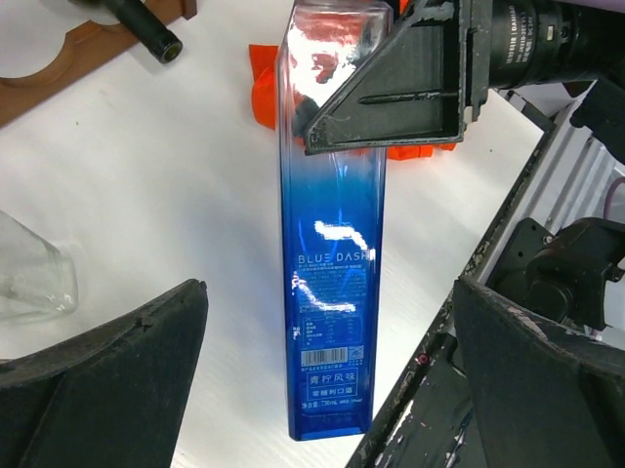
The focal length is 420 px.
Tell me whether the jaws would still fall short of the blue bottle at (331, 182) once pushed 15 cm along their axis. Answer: Nope.
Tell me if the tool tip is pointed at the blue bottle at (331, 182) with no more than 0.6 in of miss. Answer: Nope.
